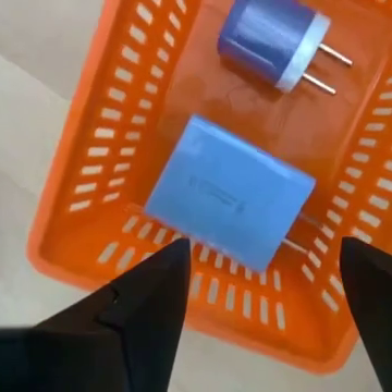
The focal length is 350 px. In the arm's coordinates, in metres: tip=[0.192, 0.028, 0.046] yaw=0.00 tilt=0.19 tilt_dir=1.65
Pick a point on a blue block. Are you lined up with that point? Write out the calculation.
Blue block: pixel (229, 193)
Where the gripper would land: (265, 235)
Error right in the image: about -0.014 m
Error up in the image: about 0.015 m
Image right, in the arm's axes = (cos(yaw), sin(yaw)) = (cos(0.00), sin(0.00)) = (1.000, 0.000)
Image up, in the arm's axes = (-sin(yaw), cos(yaw)) = (0.000, 1.000)
Move = error right * image right + error up * image up = -0.014 * (1.000, 0.000) + 0.015 * (0.000, 1.000) = (-0.014, 0.015) m
Target = tip + move = (0.192, 0.028) + (-0.014, 0.015) = (0.178, 0.043) m
Distance to move = sqrt((-0.014)^2 + 0.015^2) = 0.021 m
Lined up (within 0.02 m)? 0.021 >= 0.02, so no
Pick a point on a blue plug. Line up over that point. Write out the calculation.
Blue plug: pixel (270, 40)
Where the gripper would land: (265, 235)
Error right in the image: about 0.000 m
Error up in the image: about 0.069 m
Image right, in the arm's axes = (cos(yaw), sin(yaw)) = (cos(0.00), sin(0.00)) = (1.000, 0.000)
Image up, in the arm's axes = (-sin(yaw), cos(yaw)) = (0.000, 1.000)
Move = error right * image right + error up * image up = 0.000 * (1.000, 0.000) + 0.069 * (0.000, 1.000) = (0.000, 0.069) m
Target = tip + move = (0.192, 0.028) + (0.000, 0.069) = (0.192, 0.097) m
Distance to move = sqrt(0.000^2 + 0.069^2) = 0.069 m
Lined up before the move (within 0.02 m)? 0.069 >= 0.02, so no
